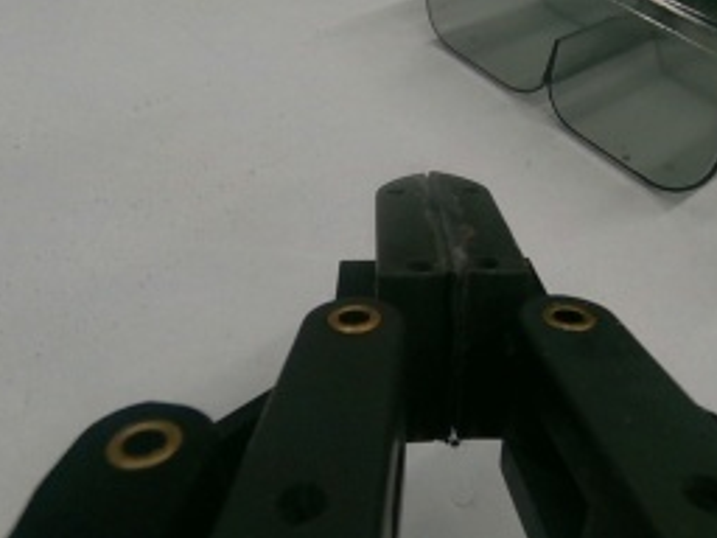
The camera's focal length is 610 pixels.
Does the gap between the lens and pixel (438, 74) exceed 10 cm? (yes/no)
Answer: yes
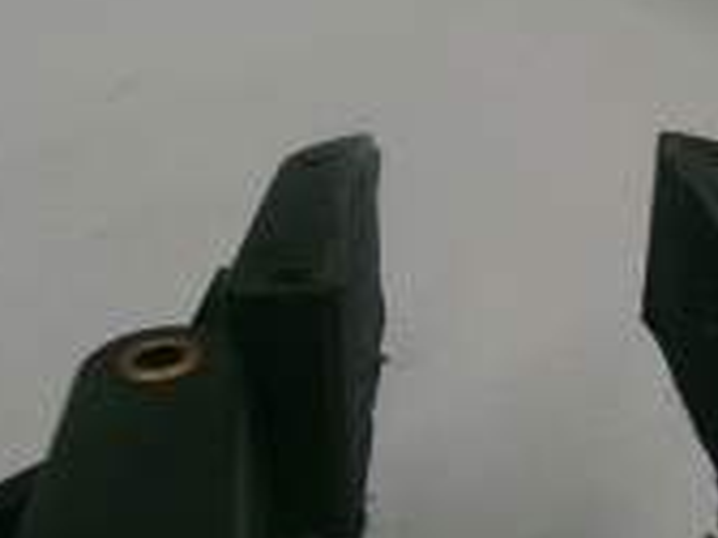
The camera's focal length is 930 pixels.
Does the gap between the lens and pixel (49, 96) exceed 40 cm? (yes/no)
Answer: no
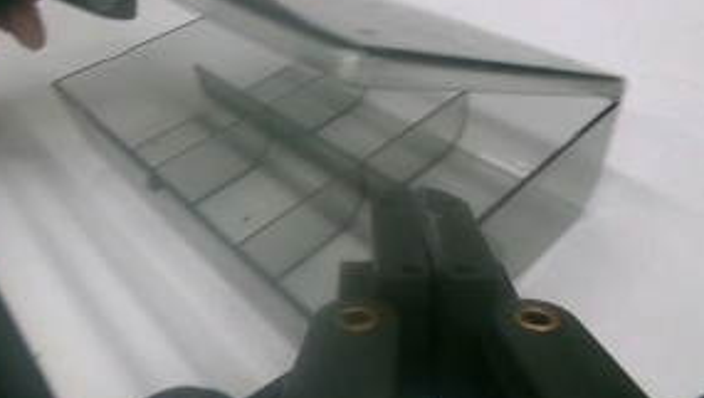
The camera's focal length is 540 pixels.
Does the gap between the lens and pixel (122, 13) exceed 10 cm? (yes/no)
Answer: yes
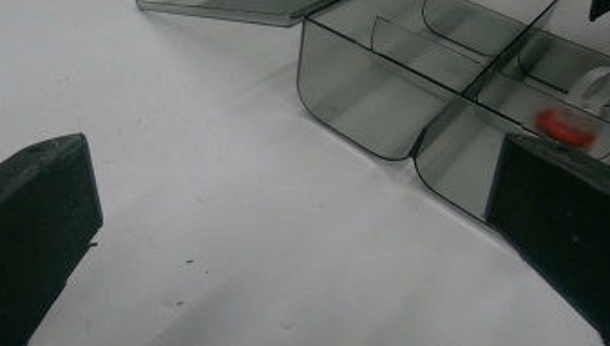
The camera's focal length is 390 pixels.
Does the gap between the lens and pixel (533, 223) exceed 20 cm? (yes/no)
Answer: no
